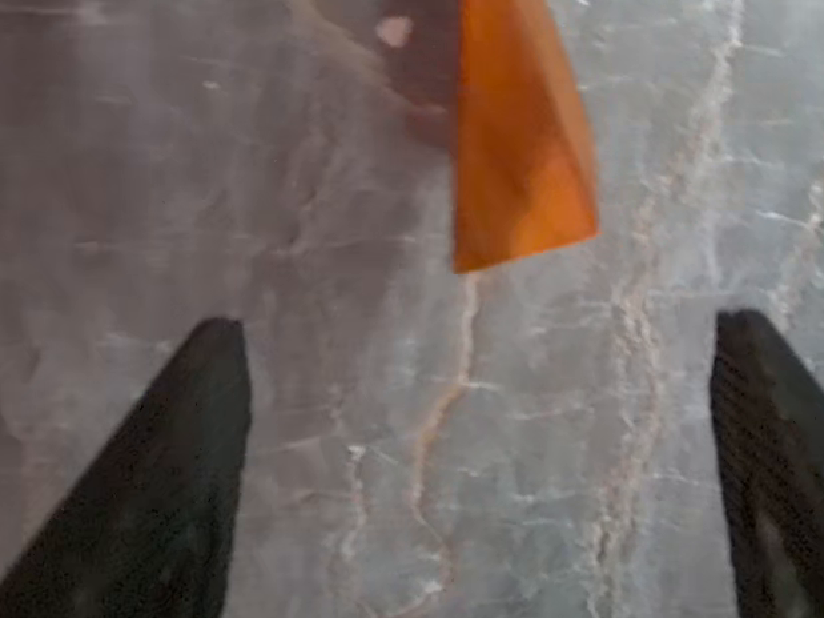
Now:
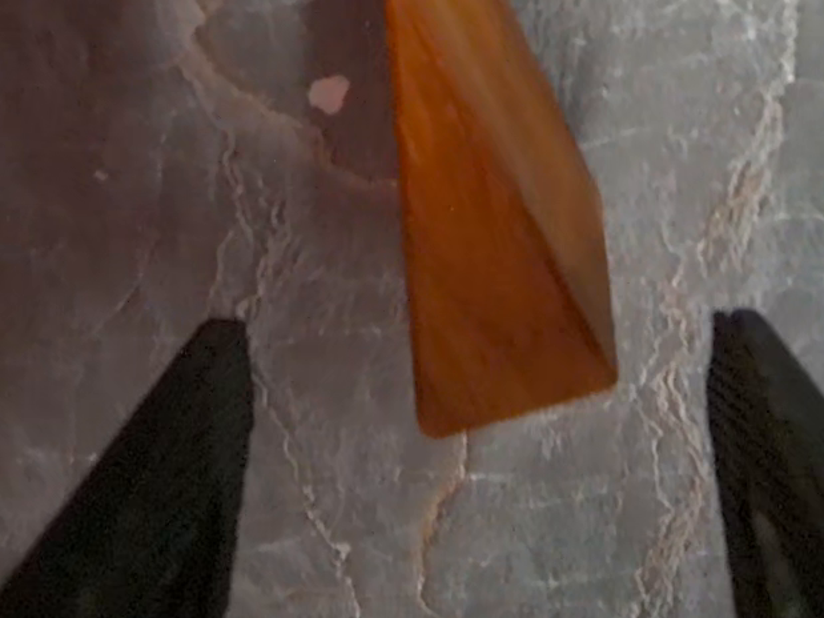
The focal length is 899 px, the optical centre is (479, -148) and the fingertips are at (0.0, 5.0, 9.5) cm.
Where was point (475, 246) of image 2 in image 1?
[517, 122]
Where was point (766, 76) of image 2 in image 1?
[718, 39]
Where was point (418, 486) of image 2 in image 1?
[426, 390]
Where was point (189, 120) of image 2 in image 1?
[288, 44]
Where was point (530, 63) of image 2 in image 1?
[548, 13]
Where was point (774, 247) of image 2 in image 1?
[721, 185]
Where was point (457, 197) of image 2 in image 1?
[509, 84]
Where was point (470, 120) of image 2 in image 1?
[518, 34]
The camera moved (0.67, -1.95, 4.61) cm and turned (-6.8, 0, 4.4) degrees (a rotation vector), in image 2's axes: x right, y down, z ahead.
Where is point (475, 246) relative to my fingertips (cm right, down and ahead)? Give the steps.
Same point in image 1: (517, 122)
Lens distortion: small
Corrected for the turn = (517, 122) rotated by (6.8, 0, -4.4) degrees = (532, 6)
Shift in y = 6 − 246 = -240 px
Pixels from centre = 6 − (-148) = 154 px
Depth = (focal length × move down − pixels from centre × move ahead) ÷ shift = (899 × (-1.95) − 154 × 4.61) ÷ (-240) = (-1753.05 − 709.94) ÷ (-240) = -2462.99 ÷ (-240) = 10.3 cm
Right of the camera ≈ -0.1 cm
Down from the camera ≈ 4.2 cm
Offset = (right, down, depth) − fingertips = (-0.1, 4.2, 10.3) − (0.0, 5.0, 9.5) = (-0.1, -0.8, 0.8) cm
Between the fingers? maybe
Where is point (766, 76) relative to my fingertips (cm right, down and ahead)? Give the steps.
Same point in image 1: (718, 39)
Lens distortion: small
Corrected for the turn = (718, 39) rotated by (6.8, 0, -4.4) degrees = (724, -88)
Shift in y = -88 − 76 = -164 px
Pixels from centre = -88 − (-148) = 60 px
Depth = (focal length × move down − pixels from centre × move ahead) ÷ shift = (899 × (-1.95) − 60 × 4.61) ÷ (-164) = (-1753.05 − 276.6) ÷ (-164) = -2029.65 ÷ (-164) = 12.4 cm
Right of the camera ≈ 4.0 cm
Down from the camera ≈ 2.9 cm
Offset = (right, down, depth) − fingertips = (4.0, 2.9, 12.4) − (0.0, 5.0, 9.5) = (4.0, -2.1, 2.9) cm
Between the fingers? no
